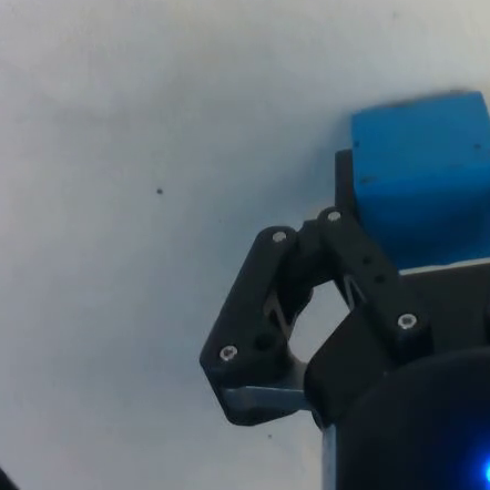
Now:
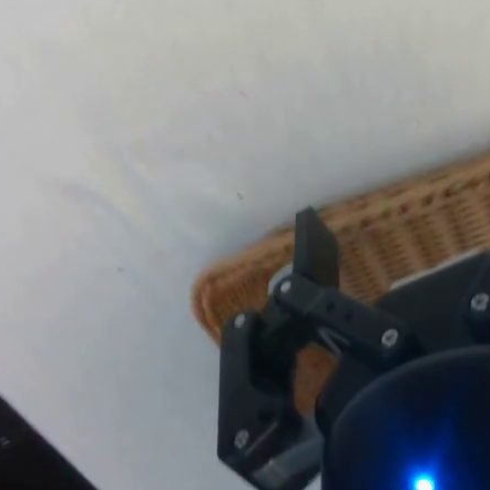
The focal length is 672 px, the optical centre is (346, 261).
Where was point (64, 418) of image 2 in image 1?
out of view
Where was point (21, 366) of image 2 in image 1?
out of view
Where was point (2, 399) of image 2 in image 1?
out of view
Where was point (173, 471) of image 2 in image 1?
out of view
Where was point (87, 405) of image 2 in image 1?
out of view
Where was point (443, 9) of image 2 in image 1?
out of view
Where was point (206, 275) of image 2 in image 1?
out of view
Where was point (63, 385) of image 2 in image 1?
out of view
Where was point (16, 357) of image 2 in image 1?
out of view
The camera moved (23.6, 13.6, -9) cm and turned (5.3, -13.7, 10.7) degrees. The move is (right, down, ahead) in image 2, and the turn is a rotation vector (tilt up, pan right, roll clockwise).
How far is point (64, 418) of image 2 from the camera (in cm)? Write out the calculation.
Match in image 1: out of view, so can't triangulate
Depth ≈ 58.6 cm
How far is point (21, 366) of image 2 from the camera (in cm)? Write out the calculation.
Match in image 1: out of view, so can't triangulate
Depth ≈ 55.2 cm
